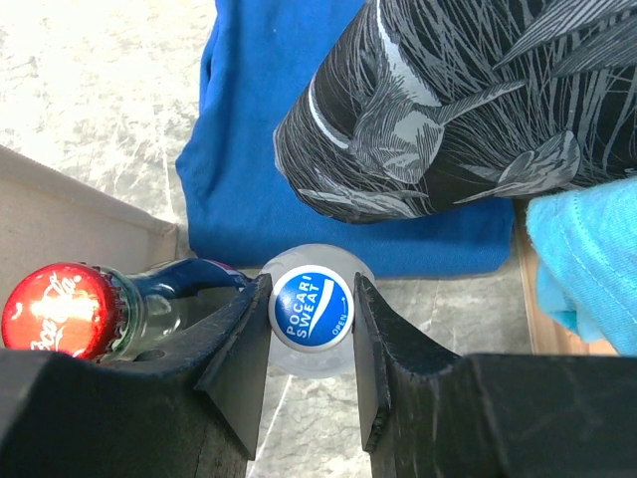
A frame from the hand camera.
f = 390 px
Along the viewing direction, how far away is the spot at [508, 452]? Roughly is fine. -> The depth is 3 cm.
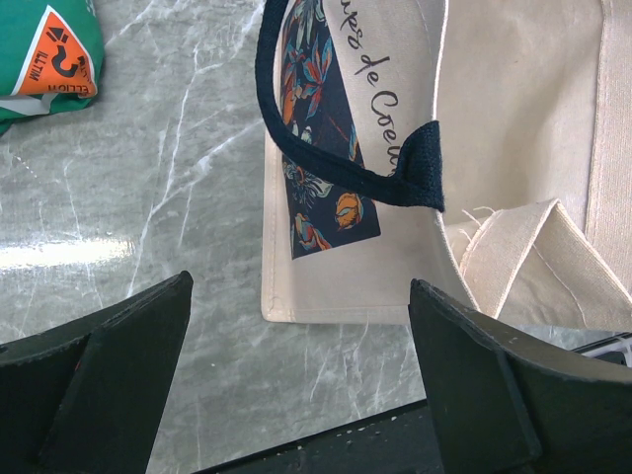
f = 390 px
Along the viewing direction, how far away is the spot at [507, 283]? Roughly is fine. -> The depth is 15 cm.
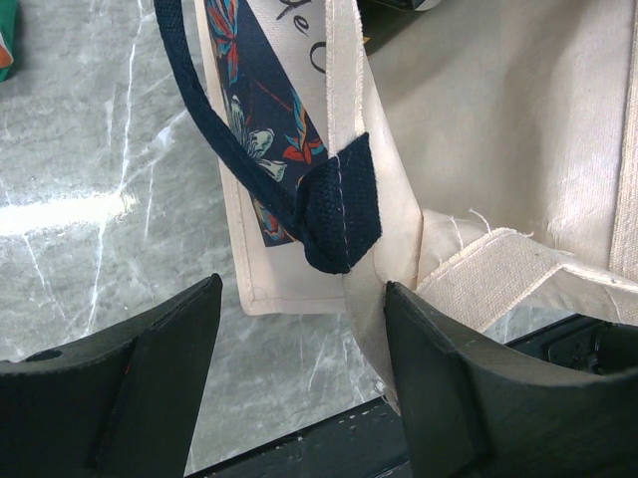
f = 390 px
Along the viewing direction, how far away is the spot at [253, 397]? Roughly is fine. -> The depth is 32 cm.
